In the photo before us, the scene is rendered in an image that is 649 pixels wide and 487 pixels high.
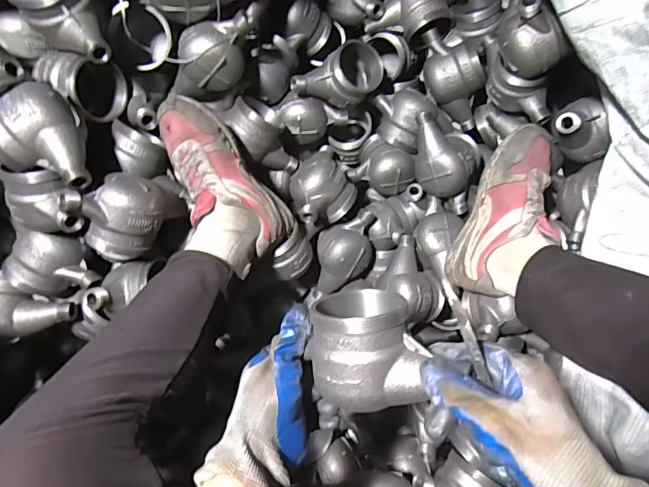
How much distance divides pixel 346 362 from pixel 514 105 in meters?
0.481

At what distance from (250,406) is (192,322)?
130 mm

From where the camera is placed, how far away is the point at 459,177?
2.087 ft

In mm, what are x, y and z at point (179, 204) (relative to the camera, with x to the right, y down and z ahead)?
(-190, -51, 597)

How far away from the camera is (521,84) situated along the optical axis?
60.0 centimetres

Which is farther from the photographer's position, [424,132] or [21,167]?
[424,132]

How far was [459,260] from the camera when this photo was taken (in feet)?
1.946

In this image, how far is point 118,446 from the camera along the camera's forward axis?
31.8 cm

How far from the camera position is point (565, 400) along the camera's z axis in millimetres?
283

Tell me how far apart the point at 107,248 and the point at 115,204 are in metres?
0.060

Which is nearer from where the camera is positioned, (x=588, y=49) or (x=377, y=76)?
(x=588, y=49)

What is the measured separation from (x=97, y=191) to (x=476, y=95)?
0.547 m

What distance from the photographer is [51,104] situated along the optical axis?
1.554 feet

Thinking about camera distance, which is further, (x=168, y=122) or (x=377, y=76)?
(x=377, y=76)

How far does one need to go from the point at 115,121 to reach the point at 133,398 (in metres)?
0.361

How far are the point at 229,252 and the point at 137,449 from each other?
23.7cm

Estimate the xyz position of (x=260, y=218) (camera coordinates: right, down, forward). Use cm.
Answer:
(-8.1, -3.2, 57.1)

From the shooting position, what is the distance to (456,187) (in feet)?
2.115

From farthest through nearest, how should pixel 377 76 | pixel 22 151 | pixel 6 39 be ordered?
1. pixel 377 76
2. pixel 6 39
3. pixel 22 151

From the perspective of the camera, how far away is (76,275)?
56.7 cm

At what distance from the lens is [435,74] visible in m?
0.656

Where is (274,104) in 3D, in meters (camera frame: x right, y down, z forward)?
(-0.074, -0.210, 0.679)

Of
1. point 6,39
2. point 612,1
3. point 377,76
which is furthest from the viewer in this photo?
point 377,76
